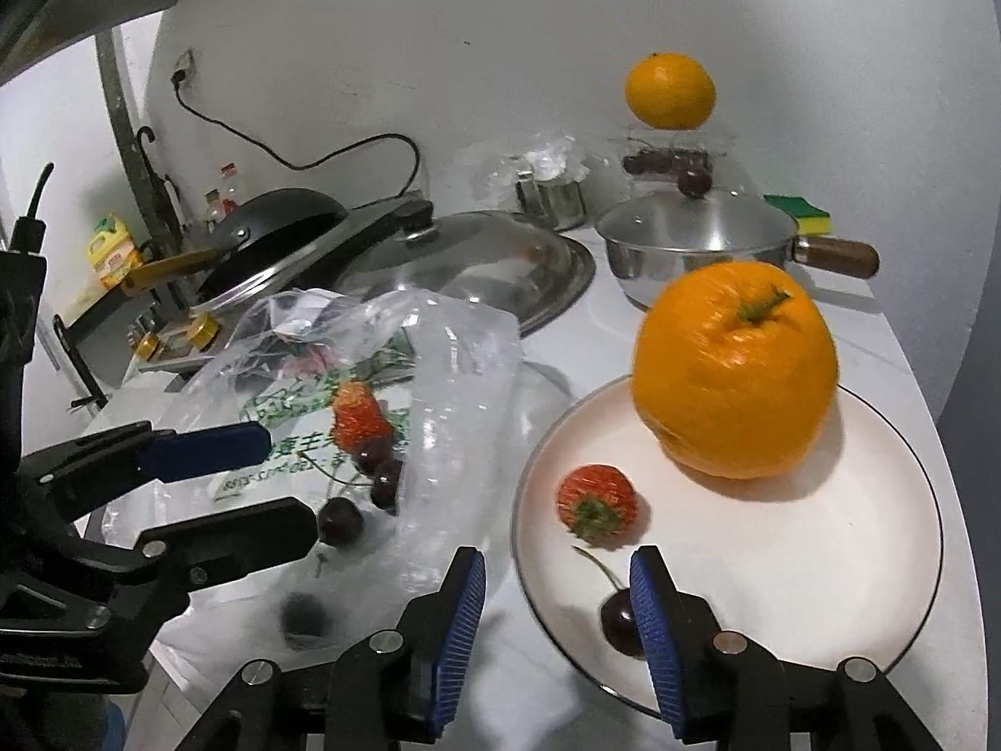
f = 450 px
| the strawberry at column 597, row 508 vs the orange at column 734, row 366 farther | The strawberry |
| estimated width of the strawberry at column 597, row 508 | 3 centimetres |
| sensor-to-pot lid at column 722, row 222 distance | 31 centimetres |
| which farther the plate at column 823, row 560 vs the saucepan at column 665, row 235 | The saucepan |
